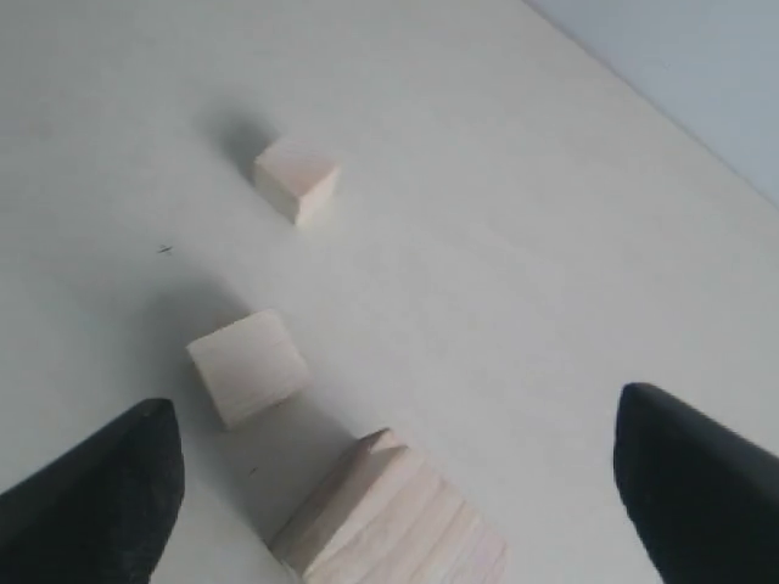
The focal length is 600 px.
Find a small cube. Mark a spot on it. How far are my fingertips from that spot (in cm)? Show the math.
Where the fingertips would meet: pixel (395, 436), depth ≈ 12.0 cm
Small cube: pixel (250, 364), depth ≈ 32.0 cm
Forward = object depth − fingertip depth = 32.0 − 12.0 = 20.0 cm
Right of the fingertips ≈ -7.5 cm
Down from the fingertips ≈ 1.8 cm
Straight-line distance = √(forward² + right² + down²) = √(20.0² + (-7.5)² + 1.8²) = 21.4 cm
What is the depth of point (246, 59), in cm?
44.4
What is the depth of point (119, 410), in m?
0.34
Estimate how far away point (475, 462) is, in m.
0.39
